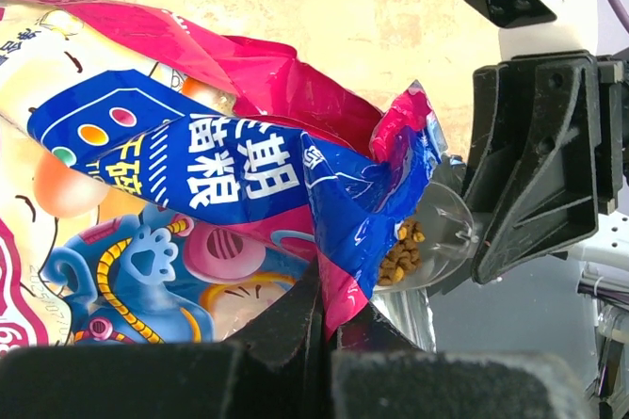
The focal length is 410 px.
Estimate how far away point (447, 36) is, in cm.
54.1
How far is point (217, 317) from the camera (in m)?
0.175
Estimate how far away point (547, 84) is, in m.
0.208
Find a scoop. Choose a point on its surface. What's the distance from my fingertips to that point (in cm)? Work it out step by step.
Where the fingertips would meet: pixel (332, 263), depth: about 14.8 cm
Scoop: pixel (443, 216), depth: about 22.3 cm
Ahead = object depth - fingertip depth = 22.3 - 14.8 = 7.5 cm
Right of the fingertips: about 5.7 cm
Down from the fingertips: about -1.4 cm
Straight-line distance = sqrt(ahead^2 + right^2 + down^2) = sqrt(7.5^2 + 5.7^2 + (-1.4)^2) = 9.5 cm
